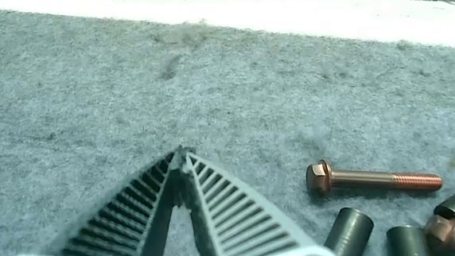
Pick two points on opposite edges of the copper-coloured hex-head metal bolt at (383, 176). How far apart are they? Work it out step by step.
Physical span: about 7.5 cm
Endpoints: (306, 176), (438, 176)
Span in pixels = 438 - 306 = 132 px
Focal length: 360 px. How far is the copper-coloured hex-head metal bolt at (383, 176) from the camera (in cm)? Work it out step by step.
Distance = focal length * physical span / span in pixels = 360 * 7.5 / 132 = 20.5 cm
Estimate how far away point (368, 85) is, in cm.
26.4
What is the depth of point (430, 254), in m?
0.175
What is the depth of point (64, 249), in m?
0.080
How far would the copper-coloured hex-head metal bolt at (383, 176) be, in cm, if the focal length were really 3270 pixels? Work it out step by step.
Distance = focal length * physical span / span in pixels = 3270 * 7.5 / 132 = 185.8 cm
